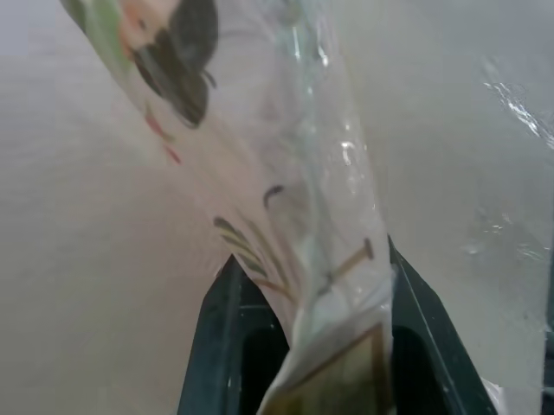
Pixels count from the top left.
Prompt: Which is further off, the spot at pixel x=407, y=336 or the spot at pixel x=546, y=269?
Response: spot at pixel x=546, y=269

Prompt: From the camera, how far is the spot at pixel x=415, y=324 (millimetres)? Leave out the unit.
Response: 62

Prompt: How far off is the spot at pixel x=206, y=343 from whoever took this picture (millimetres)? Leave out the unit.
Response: 60

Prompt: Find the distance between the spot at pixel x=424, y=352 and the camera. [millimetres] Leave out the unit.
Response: 59

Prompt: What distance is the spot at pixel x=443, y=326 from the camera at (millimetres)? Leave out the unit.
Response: 62

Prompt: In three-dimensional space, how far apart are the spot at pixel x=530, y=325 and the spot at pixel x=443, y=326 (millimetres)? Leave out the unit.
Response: 160

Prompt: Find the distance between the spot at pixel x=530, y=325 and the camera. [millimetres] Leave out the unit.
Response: 178

